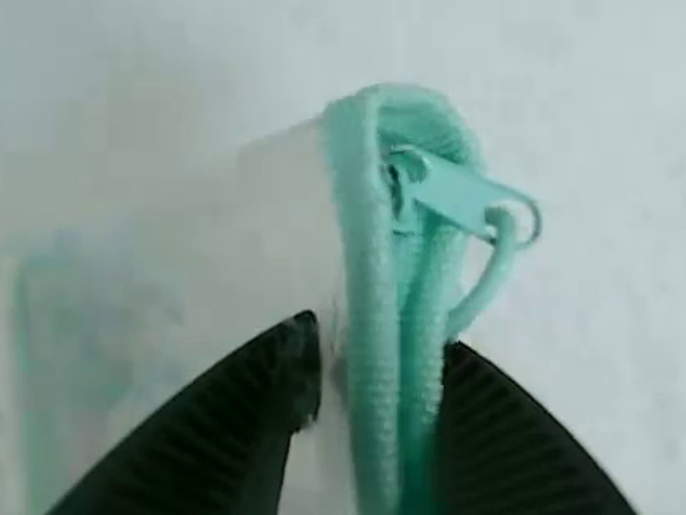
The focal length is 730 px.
> Distance of the point at (93, 341) from the lens? Report lengths in meters. No need to be exact.
0.26 metres.
> What's the depth of the point at (639, 340) in this frame? Report lengths in meters. No need to be exact.
0.23 metres.
> The point at (517, 346) nearer to the lens than the point at (428, 332)?
No.
> I'd like the distance from the camera to the point at (33, 108). Report lengths in meters. No need to be exact.
0.26 metres.
